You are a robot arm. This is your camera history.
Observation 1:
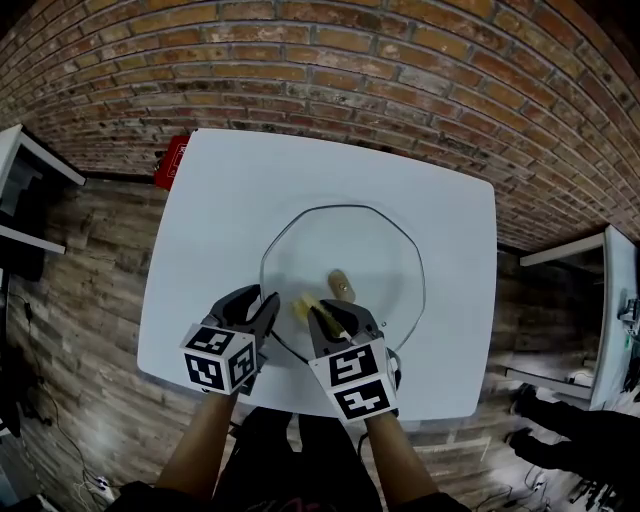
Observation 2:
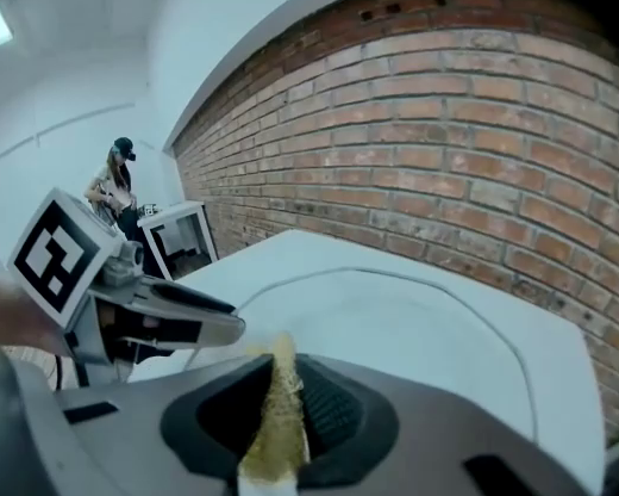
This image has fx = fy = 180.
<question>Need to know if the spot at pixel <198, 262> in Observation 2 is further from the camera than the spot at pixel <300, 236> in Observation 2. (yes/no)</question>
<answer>Yes.</answer>
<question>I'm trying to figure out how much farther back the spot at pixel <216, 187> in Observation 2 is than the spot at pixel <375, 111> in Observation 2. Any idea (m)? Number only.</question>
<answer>0.74</answer>
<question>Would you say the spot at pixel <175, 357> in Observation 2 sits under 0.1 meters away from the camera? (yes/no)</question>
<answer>No.</answer>
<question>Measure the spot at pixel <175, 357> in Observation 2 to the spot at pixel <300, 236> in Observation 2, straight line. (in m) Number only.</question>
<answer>0.43</answer>
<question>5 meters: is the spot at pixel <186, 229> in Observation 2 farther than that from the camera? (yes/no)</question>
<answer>No.</answer>
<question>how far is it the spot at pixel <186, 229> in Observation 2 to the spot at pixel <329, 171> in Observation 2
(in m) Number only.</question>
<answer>2.10</answer>
